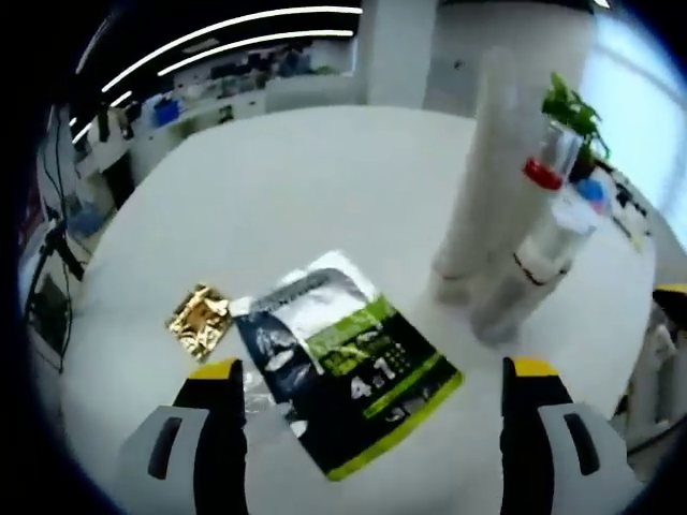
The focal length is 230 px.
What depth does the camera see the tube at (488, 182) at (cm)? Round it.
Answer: 11
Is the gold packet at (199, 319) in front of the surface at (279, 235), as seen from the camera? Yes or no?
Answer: Yes
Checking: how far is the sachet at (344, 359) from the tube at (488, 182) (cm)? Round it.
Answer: 15
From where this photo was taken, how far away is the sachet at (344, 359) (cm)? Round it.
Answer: 15
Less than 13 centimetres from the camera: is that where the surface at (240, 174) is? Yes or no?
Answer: No
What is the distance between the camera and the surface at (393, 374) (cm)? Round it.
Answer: 14
